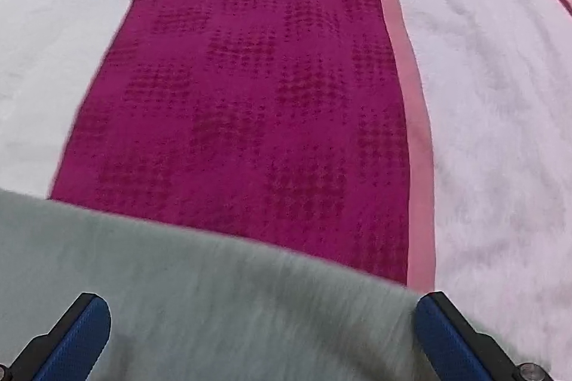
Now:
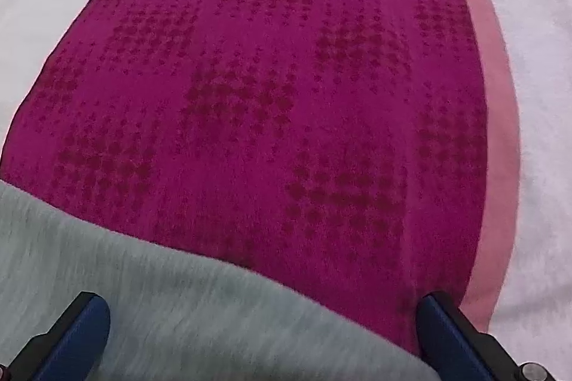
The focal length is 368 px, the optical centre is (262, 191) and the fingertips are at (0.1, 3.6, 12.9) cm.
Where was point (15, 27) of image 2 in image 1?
[40, 80]
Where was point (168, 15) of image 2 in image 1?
[169, 72]
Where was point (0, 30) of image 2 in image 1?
[28, 85]
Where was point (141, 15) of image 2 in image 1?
[147, 73]
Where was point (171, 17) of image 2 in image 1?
[171, 74]
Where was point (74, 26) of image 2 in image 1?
[95, 83]
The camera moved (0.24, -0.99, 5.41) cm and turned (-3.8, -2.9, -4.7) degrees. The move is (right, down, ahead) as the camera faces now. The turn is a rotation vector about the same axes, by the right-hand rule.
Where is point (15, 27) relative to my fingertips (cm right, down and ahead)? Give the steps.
Match in image 1: (40, 80)
Lens distortion: too large to triangulate
Depth by eye ≈ 14.9 cm
Right of the camera ≈ -13.2 cm
Down from the camera ≈ -8.7 cm
From the fingertips = (right, down, depth) − fingertips = (-13.2, -8.7, 14.9) − (0.1, 3.6, 12.9) = (-13.3, -12.3, 2.0) cm
Would closing now pinch that exact spot? no
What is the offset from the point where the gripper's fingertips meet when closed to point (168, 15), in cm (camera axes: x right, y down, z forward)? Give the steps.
Match in image 1: (169, 72)
Lens distortion: too large to triangulate
Depth by eye ≈ 13.7 cm
Right of the camera ≈ -3.9 cm
Down from the camera ≈ -7.3 cm
From the fingertips = (right, down, depth) − fingertips = (-3.9, -7.3, 13.7) − (0.1, 3.6, 12.9) = (-4.0, -10.9, 0.8) cm
Would closing now pinch that exact spot? no
